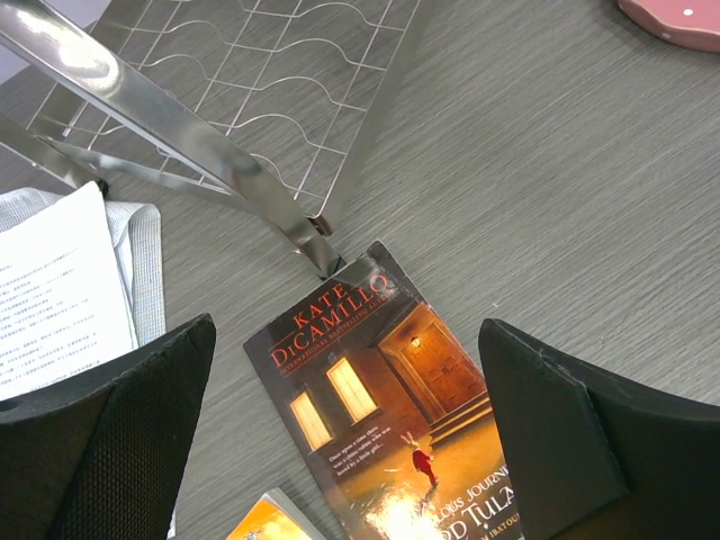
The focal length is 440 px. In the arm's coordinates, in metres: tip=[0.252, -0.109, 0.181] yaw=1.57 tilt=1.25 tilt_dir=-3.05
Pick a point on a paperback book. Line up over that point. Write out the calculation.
Paperback book: at (378, 394)
Going straight down, the gripper lands at: (409, 379)
Gap right in the image ≈ -0.021 m
Gap up in the image ≈ -0.008 m
Image right, in the arm's axes = (cos(yaw), sin(yaw)) = (cos(1.57), sin(1.57)) = (0.001, 1.000)
Image up, in the arm's axes = (-sin(yaw), cos(yaw)) = (-1.000, 0.001)
Move = gap right * image right + gap up * image up = -0.021 * (0.001, 1.000) + (-0.008) * (-1.000, 0.001) = (0.008, -0.021) m
Target = tip + move = (0.252, -0.109) + (0.008, -0.021) = (0.260, -0.130) m
Length of the move = sqrt(0.008^2 + (-0.021)^2) = 0.022 m
Already lined up (within 0.02 m)? 0.022 >= 0.02, so no
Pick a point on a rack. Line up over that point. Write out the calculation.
Rack: at (290, 81)
Going straight down, the gripper lands at: (409, 379)
Gap right in the image ≈ -0.098 m
Gap up in the image ≈ 0.269 m
Image right, in the arm's axes = (cos(yaw), sin(yaw)) = (cos(1.57), sin(1.57)) = (0.001, 1.000)
Image up, in the arm's axes = (-sin(yaw), cos(yaw)) = (-1.000, 0.001)
Move = gap right * image right + gap up * image up = -0.098 * (0.001, 1.000) + 0.269 * (-1.000, 0.001) = (-0.269, -0.098) m
Target = tip + move = (0.252, -0.109) + (-0.269, -0.098) = (-0.017, -0.207) m
Length of the move = sqrt((-0.269)^2 + (-0.098)^2) = 0.286 m
Already lined up (within 0.02 m)? 0.286 >= 0.02, so no
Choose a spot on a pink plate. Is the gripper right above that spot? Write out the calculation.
Pink plate: at (689, 23)
Going straight down, the gripper lands at: (409, 379)
Gap right in the image ≈ 0.218 m
Gap up in the image ≈ 0.251 m
Image right, in the arm's axes = (cos(yaw), sin(yaw)) = (cos(1.57), sin(1.57)) = (0.001, 1.000)
Image up, in the arm's axes = (-sin(yaw), cos(yaw)) = (-1.000, 0.001)
Move = gap right * image right + gap up * image up = 0.218 * (0.001, 1.000) + 0.251 * (-1.000, 0.001) = (-0.251, 0.218) m
Target = tip + move = (0.252, -0.109) + (-0.251, 0.218) = (0.001, 0.109) m
Length of the move = sqrt((-0.251)^2 + 0.218^2) = 0.332 m
Lined up (within 0.02 m)? 0.332 >= 0.02, so no
